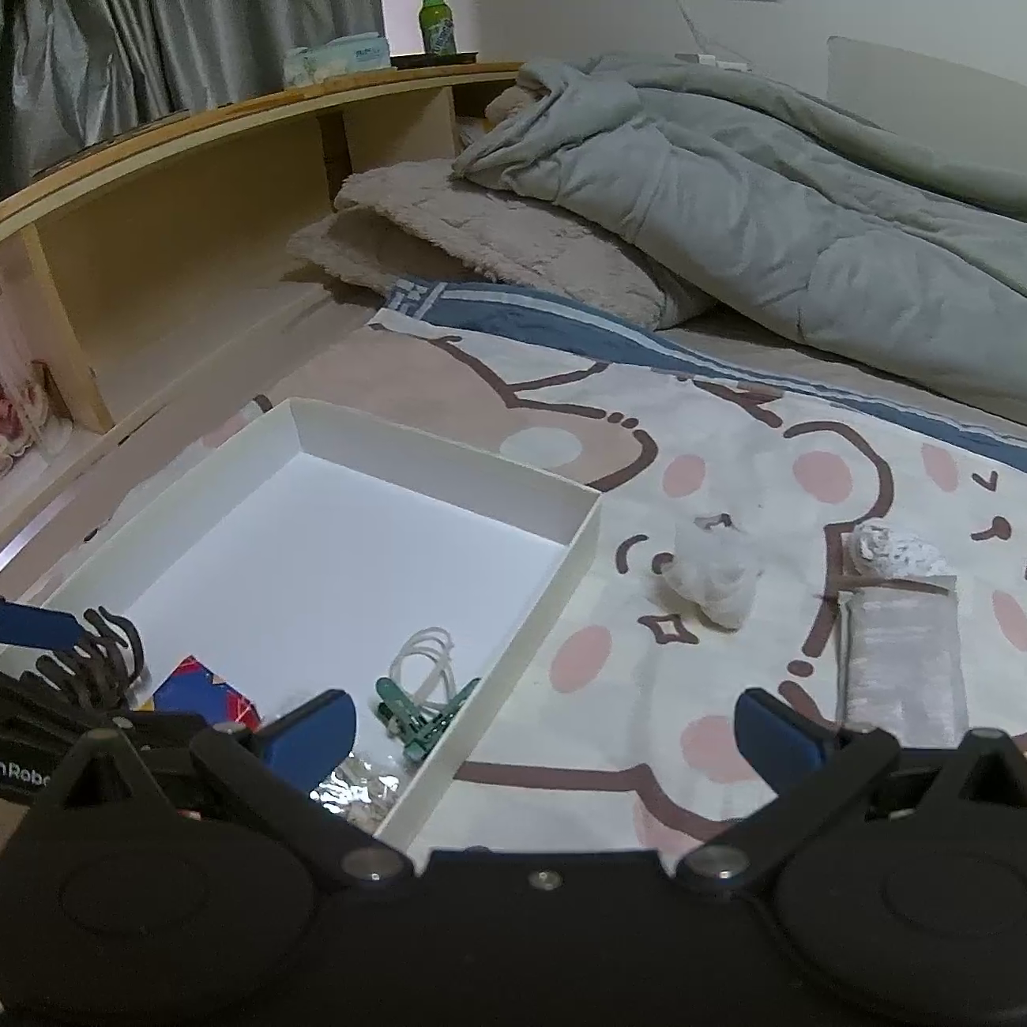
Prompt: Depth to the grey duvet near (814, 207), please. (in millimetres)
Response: The camera sees the grey duvet near (814, 207) at a depth of 545 millimetres.

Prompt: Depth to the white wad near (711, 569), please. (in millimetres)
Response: The camera sees the white wad near (711, 569) at a depth of 316 millimetres.

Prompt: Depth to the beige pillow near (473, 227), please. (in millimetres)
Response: The camera sees the beige pillow near (473, 227) at a depth of 564 millimetres.

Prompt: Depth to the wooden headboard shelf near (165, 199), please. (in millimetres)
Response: The camera sees the wooden headboard shelf near (165, 199) at a depth of 622 millimetres.

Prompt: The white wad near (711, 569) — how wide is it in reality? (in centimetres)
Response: To grasp the white wad near (711, 569), the gripper must open about 5.7 centimetres.

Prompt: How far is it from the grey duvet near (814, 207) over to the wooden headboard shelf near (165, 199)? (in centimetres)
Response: A string stretched from the grey duvet near (814, 207) to the wooden headboard shelf near (165, 199) would measure 88.9 centimetres.

